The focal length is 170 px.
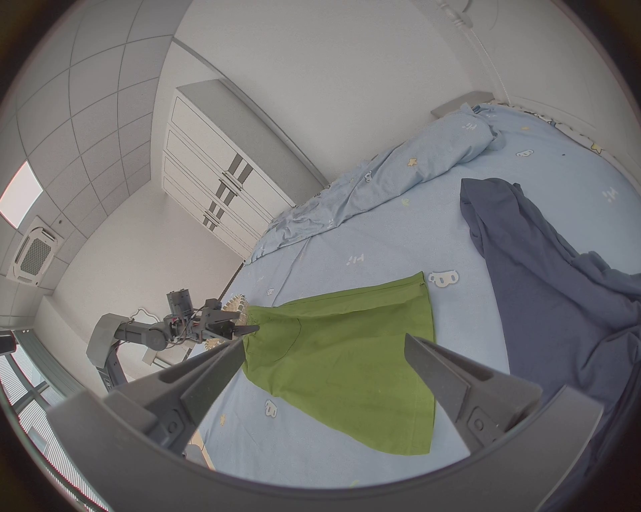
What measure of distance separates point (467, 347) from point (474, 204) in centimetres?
24.5

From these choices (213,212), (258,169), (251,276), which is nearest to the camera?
(251,276)

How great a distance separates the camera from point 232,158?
1.226 meters

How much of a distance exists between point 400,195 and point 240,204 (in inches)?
62.61

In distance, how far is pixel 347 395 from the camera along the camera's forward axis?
19.8 cm

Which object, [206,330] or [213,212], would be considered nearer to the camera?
[206,330]

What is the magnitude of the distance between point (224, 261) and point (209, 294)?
78.7cm

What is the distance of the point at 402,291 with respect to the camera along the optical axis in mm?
263

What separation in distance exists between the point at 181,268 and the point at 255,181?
111.58 inches

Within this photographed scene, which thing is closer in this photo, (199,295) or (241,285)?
(241,285)

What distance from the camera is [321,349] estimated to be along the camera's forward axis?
0.904ft

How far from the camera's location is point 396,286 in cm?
29.6

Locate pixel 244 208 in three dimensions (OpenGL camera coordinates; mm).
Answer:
(-766, 499, -1660)

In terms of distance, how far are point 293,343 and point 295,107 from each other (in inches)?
67.84

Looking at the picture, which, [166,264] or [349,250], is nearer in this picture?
[349,250]

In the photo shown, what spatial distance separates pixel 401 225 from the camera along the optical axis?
406 millimetres

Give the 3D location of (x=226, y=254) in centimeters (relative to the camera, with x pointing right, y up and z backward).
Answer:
(-208.0, 5.1, -358.0)

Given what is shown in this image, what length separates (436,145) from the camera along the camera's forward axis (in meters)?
0.410

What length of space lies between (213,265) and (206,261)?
16.8 centimetres

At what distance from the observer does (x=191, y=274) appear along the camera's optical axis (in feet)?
9.873

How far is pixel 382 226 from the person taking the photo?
0.463 meters

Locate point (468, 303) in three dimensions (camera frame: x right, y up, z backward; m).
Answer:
(0.214, -0.067, -0.195)

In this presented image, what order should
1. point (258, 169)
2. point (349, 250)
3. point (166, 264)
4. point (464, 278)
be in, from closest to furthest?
point (464, 278), point (349, 250), point (258, 169), point (166, 264)
